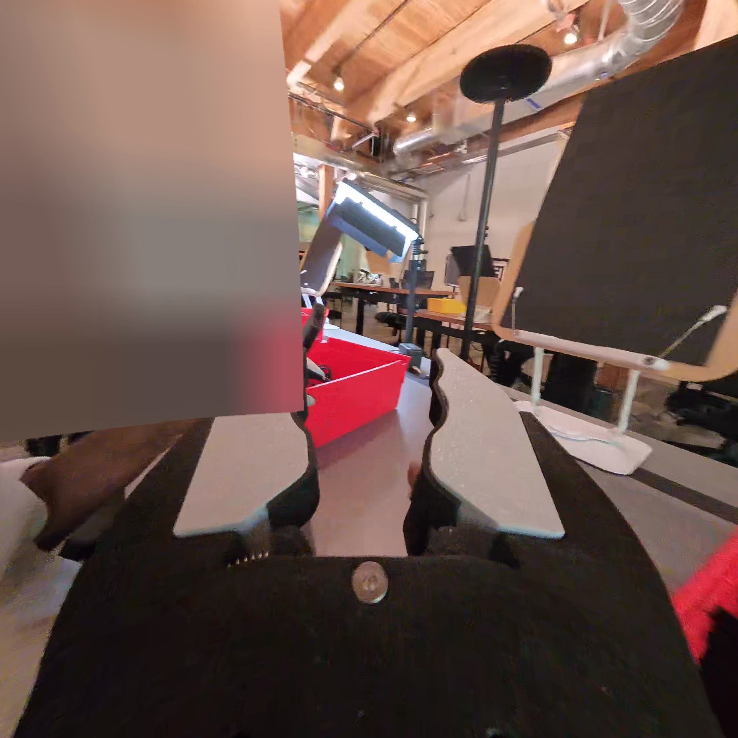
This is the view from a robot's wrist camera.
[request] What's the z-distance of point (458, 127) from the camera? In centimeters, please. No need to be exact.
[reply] around 348 cm
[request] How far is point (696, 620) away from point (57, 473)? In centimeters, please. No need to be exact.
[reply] around 47 cm
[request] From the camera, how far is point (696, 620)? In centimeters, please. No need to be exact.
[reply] around 18 cm
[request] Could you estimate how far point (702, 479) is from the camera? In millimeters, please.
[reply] around 437 mm
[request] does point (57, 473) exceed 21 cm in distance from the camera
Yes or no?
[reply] yes
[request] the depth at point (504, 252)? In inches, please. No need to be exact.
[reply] around 193 in
